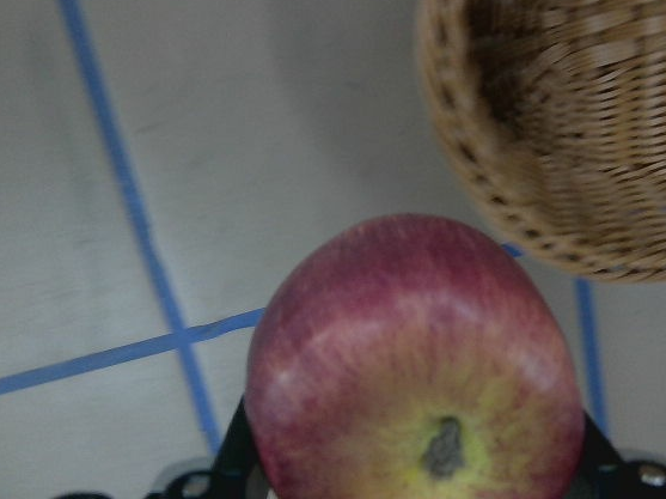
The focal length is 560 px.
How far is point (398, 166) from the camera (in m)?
0.307
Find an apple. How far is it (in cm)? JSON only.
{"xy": [411, 372], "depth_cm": 10.4}
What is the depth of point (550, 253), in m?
0.250
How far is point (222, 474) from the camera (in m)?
0.112
